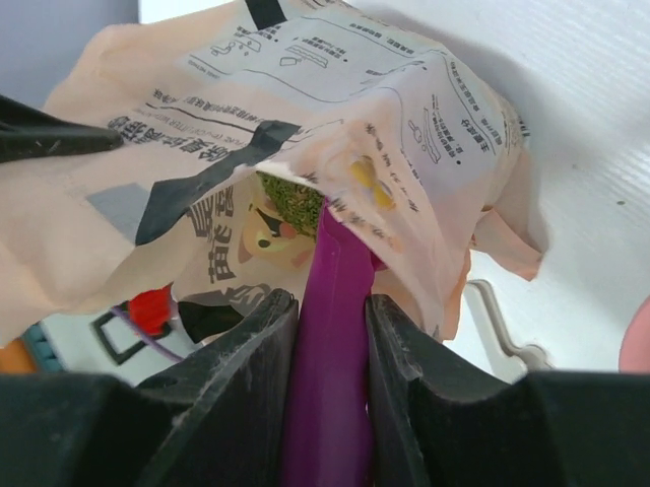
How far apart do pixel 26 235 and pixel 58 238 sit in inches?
0.49

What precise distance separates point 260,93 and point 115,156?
68 mm

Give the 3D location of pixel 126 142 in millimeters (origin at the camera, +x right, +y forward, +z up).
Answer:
(-87, 194, 44)

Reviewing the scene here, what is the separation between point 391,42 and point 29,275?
0.602 feet

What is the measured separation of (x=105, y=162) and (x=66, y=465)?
17.3 centimetres

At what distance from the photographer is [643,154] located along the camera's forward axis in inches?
8.39

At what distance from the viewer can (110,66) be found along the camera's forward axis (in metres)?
0.236

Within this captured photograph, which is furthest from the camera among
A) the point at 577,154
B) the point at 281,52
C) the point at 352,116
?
the point at 577,154

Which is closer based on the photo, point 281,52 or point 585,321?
point 281,52

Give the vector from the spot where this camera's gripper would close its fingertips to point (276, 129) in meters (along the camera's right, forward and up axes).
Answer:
(-0.021, 0.028, 0.064)

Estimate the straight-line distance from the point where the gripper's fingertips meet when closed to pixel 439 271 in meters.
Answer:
0.041

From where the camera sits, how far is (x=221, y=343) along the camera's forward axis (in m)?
0.094

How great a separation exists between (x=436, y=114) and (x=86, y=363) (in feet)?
8.617

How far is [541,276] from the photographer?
280 mm

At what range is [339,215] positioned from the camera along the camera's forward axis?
0.439 ft

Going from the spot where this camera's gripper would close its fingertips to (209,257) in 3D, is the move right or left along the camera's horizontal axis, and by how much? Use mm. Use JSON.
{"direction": "left", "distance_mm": 56}

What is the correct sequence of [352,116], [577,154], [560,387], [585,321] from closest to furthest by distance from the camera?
[560,387]
[352,116]
[577,154]
[585,321]

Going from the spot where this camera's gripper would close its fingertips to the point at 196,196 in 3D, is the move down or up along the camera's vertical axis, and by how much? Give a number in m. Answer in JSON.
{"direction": "up", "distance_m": 0.034}

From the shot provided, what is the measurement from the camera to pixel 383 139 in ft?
0.530

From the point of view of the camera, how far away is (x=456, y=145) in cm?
19.0

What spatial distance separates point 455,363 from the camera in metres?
0.082

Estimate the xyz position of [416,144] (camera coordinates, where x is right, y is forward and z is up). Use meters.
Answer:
(0.037, 0.175, 0.040)

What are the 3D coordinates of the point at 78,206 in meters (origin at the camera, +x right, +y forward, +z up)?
(-0.090, 0.162, 0.014)

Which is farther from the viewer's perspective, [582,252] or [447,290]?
[582,252]

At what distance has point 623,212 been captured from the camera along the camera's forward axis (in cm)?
23.0

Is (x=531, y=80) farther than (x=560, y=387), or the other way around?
(x=531, y=80)
